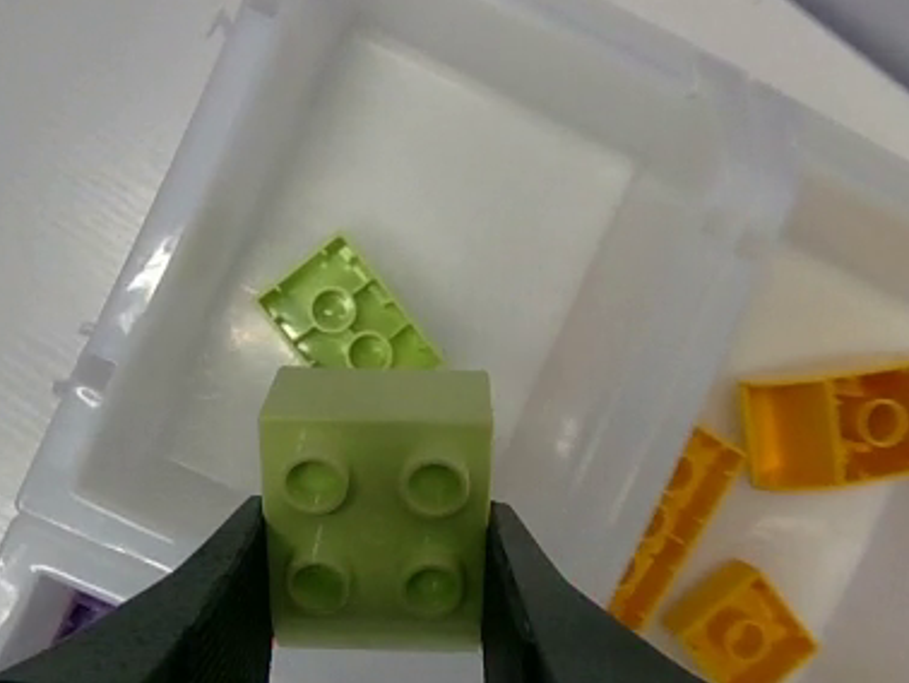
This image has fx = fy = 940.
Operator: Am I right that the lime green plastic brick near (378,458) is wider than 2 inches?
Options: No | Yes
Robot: No
